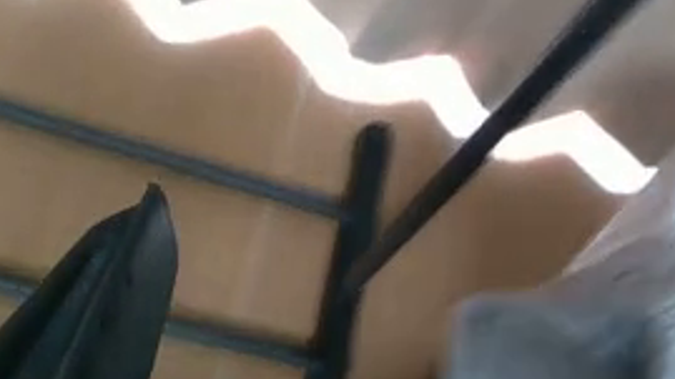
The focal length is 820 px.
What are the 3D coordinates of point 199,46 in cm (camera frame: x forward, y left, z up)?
(84.3, 13.4, 13.9)

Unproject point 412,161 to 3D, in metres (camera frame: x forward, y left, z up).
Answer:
(0.858, -0.081, 0.027)

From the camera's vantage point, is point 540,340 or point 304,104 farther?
point 304,104

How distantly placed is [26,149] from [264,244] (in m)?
0.23

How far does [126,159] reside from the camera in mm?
786

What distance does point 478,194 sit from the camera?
2.861 ft

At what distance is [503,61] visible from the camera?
3.049 feet

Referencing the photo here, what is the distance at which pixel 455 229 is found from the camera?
0.85 m

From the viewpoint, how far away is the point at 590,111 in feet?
3.07

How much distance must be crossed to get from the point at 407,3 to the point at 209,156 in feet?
0.93

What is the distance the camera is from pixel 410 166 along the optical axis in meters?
0.85

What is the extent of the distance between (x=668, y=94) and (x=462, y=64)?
22.6cm

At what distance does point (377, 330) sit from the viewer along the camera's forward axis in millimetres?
793

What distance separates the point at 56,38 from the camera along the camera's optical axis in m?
0.81

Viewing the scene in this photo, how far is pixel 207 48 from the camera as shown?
84.4 cm

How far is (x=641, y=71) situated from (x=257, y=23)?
40.7 cm

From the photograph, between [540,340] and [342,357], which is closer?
[540,340]

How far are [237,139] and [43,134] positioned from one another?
17.3 centimetres

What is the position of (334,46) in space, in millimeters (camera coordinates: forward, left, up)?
(888, 0, 149)

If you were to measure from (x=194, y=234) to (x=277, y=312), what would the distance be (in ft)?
0.35
